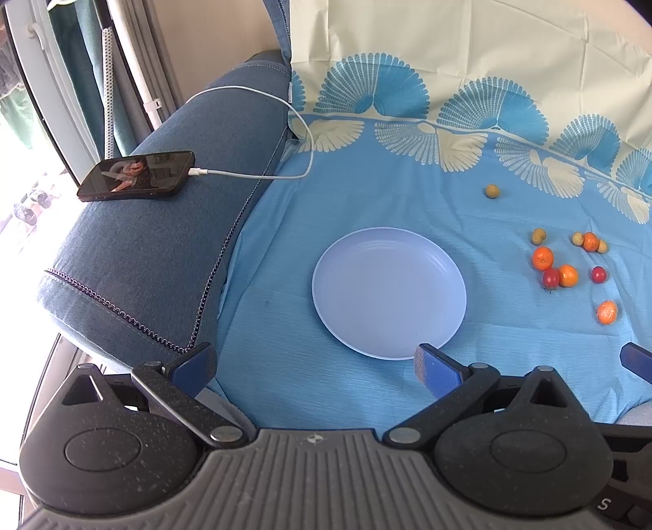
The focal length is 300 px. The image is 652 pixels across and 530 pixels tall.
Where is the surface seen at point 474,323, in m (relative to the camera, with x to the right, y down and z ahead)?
(0.198, 0.064, 0.344)

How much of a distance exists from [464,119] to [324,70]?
330 millimetres

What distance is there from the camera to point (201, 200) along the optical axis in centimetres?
34.3

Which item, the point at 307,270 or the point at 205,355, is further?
the point at 307,270

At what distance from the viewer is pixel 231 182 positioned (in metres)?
0.398

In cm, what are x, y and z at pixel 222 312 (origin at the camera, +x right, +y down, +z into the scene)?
(-12.5, 5.2, 38.3)

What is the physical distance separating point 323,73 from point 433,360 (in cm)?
64.5

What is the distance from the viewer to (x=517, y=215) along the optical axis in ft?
1.487

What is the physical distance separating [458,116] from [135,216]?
0.655 metres

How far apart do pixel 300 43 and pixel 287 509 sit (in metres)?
0.720

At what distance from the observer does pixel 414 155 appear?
1.788 feet

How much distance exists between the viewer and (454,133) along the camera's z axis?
57.4 centimetres

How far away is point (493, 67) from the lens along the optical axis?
0.464m

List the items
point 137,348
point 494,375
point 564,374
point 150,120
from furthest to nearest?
point 150,120
point 564,374
point 137,348
point 494,375

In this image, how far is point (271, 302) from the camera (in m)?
0.382

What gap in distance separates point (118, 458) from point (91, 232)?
1.022ft

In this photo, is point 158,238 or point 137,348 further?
point 158,238

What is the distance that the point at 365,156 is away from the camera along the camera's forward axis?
567mm

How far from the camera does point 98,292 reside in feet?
0.760

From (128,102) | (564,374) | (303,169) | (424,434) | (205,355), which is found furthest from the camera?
(128,102)

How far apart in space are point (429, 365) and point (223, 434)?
0.092 m

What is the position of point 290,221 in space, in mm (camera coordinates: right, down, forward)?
(-43, -81, 473)
